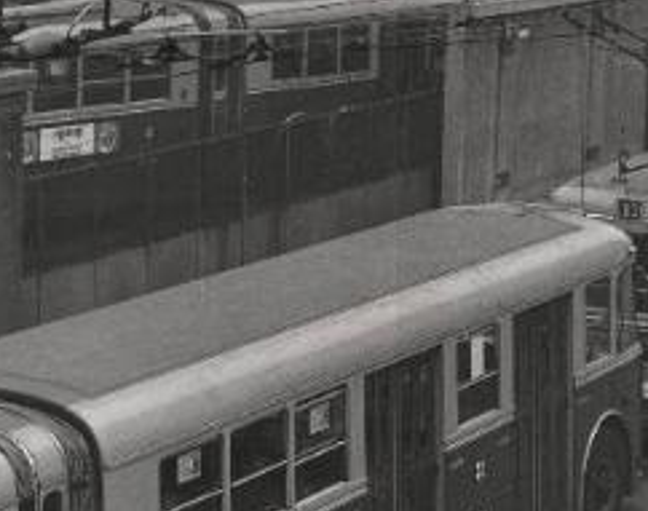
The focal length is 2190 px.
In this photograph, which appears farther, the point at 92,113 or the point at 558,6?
the point at 558,6

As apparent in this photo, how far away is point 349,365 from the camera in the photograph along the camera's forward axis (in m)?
9.77

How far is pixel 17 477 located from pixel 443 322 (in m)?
3.24

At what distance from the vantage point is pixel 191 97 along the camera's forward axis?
54.1 feet

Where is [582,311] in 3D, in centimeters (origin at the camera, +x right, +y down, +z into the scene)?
(141, 31, 1211)

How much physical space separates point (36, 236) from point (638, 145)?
375 inches

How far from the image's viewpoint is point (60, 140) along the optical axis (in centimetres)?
1450

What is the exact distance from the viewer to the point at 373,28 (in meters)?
18.3

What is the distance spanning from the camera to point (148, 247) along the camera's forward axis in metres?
15.7

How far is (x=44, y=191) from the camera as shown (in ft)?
47.0

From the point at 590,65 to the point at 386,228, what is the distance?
927 cm

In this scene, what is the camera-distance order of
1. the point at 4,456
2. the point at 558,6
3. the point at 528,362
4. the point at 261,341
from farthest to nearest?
the point at 558,6
the point at 528,362
the point at 261,341
the point at 4,456

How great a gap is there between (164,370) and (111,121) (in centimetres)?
669

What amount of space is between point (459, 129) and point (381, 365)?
898 cm

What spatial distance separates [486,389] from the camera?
11.0m

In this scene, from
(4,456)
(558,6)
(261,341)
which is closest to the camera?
(4,456)

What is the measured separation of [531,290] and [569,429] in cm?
99

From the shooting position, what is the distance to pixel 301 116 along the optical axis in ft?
58.5

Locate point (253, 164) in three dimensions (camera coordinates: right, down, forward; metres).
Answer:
(-0.56, -0.71, 17.21)

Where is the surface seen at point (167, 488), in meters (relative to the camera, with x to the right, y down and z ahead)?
(-0.62, 0.92, 8.61)

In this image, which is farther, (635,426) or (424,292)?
(635,426)

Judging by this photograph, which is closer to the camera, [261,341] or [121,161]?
[261,341]

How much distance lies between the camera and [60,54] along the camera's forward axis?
12359 millimetres
